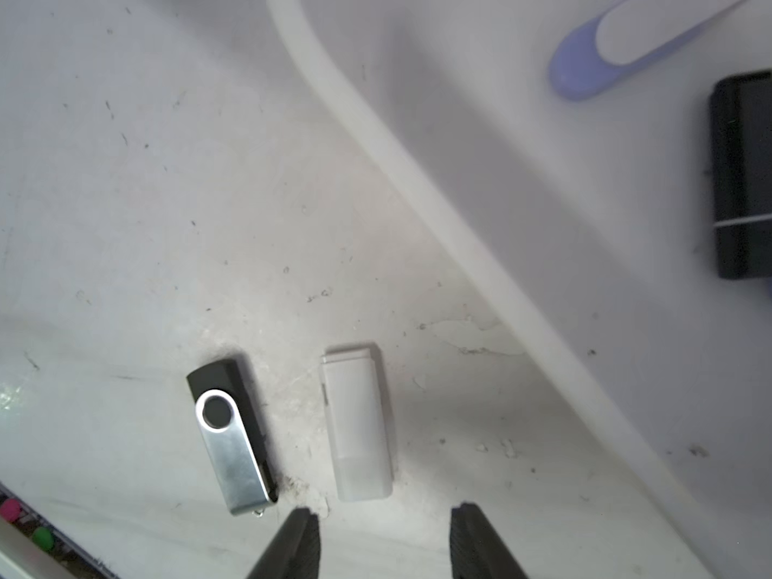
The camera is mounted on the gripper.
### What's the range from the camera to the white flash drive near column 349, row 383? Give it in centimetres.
I'd estimate 13.1 cm.

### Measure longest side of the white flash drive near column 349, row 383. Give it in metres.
Approximately 0.052 m.

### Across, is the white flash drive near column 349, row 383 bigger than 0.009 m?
yes

